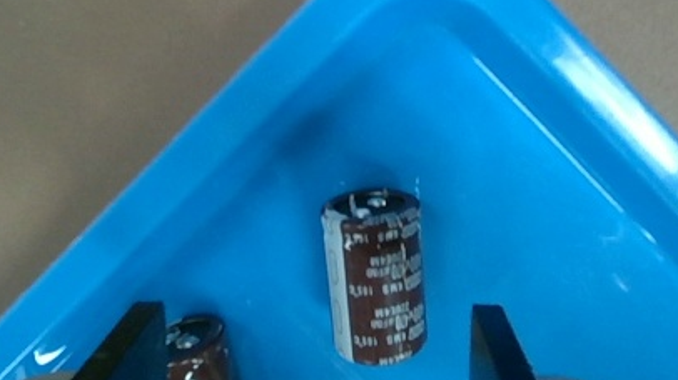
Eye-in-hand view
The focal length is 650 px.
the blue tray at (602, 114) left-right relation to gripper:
right
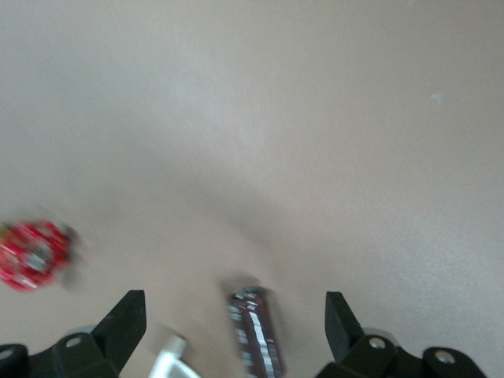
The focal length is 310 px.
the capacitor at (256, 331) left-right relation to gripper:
right
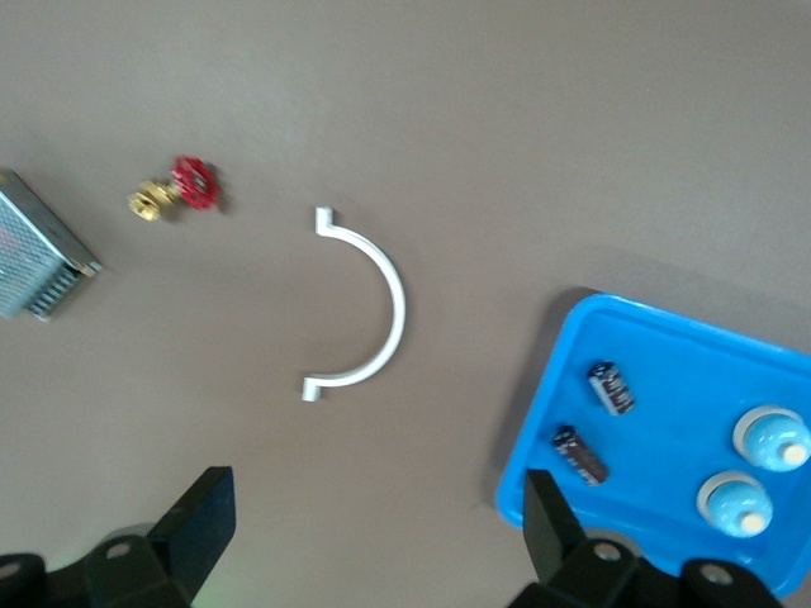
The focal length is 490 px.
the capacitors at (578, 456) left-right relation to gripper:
right
